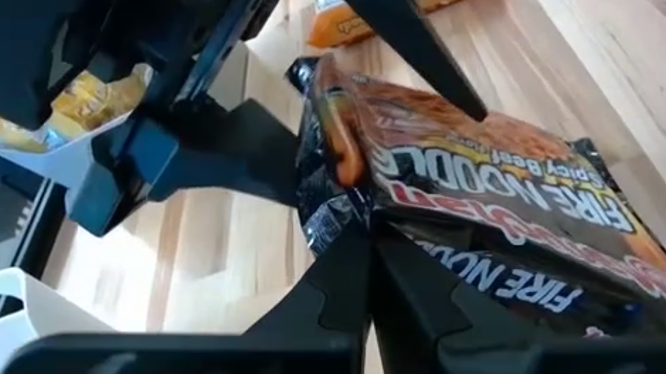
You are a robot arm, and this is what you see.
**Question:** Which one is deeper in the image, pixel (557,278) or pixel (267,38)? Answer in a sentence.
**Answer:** Of pixel (267,38) and pixel (557,278), the more distant from the viewpoint is pixel (267,38).

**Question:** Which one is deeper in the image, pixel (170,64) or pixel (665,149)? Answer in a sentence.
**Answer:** Of pixel (665,149) and pixel (170,64), the more distant from the viewpoint is pixel (665,149).

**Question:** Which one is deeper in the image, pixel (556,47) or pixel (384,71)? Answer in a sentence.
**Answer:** Of pixel (384,71) and pixel (556,47), the more distant from the viewpoint is pixel (384,71).

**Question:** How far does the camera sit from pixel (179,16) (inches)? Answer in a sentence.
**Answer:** In camera coordinates, pixel (179,16) has a depth of 5.1 in.

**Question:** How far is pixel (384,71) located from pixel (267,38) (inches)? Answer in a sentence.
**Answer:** The estimated distance from pixel (267,38) to pixel (384,71) is 5.9 in.

